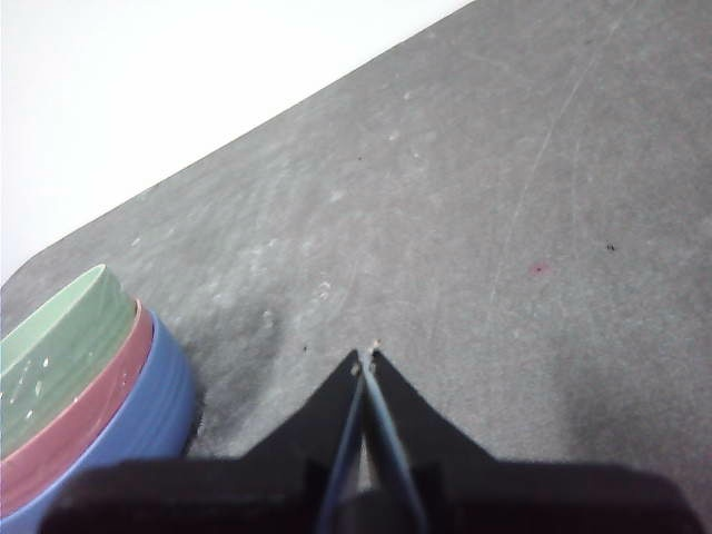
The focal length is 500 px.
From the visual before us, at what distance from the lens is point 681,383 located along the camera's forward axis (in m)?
0.199

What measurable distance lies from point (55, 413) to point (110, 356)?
0.116 ft

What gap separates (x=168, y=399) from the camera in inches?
11.59

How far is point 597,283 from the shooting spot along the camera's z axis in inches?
9.94

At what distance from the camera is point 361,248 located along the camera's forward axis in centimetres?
38.9

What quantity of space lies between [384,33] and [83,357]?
614 mm

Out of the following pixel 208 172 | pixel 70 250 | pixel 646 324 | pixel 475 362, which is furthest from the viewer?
pixel 70 250

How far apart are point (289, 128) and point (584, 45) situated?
1.311 ft

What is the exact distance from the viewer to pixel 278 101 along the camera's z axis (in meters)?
0.775

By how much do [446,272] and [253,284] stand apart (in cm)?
19.3

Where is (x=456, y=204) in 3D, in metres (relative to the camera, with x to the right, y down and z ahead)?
(0.066, -0.045, 0.363)

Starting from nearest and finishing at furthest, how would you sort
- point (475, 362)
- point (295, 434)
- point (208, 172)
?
point (295, 434)
point (475, 362)
point (208, 172)

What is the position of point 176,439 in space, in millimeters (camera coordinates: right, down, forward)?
(-114, 106, 305)

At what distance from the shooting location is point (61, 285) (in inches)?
29.08

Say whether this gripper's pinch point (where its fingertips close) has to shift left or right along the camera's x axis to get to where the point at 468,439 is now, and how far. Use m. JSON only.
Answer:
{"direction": "right", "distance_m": 0.017}

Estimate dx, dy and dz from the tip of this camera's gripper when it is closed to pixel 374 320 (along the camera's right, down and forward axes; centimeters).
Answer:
(0.6, 1.0, 18.7)

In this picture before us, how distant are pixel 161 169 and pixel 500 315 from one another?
745 millimetres

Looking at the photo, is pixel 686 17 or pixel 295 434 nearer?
pixel 295 434

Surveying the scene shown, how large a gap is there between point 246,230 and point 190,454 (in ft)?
0.855

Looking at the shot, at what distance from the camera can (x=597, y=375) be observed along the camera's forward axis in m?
0.219

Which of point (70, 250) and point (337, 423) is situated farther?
point (70, 250)

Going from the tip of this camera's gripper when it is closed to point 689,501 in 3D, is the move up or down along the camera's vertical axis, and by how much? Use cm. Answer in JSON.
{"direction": "down", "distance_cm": 5.4}

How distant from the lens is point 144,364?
27.9 centimetres

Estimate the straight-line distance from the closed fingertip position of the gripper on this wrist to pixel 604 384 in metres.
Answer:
0.132

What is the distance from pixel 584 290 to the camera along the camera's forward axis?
0.831 feet

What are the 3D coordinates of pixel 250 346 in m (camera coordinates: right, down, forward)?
(-0.085, 0.060, 0.373)

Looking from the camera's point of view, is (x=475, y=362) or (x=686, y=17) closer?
(x=475, y=362)
